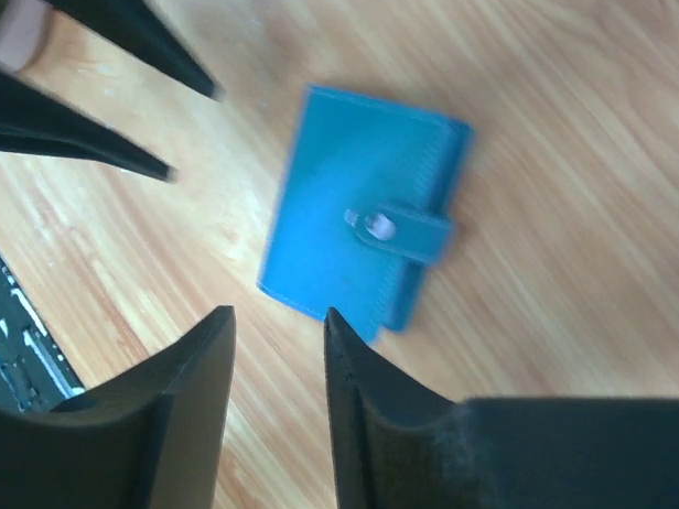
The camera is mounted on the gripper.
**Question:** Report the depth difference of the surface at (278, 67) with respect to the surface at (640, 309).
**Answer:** 0.032 m

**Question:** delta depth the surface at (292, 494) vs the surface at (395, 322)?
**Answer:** 0.053 m

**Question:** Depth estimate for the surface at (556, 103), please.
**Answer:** 0.206 m

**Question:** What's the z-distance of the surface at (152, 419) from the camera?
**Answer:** 0.067 m

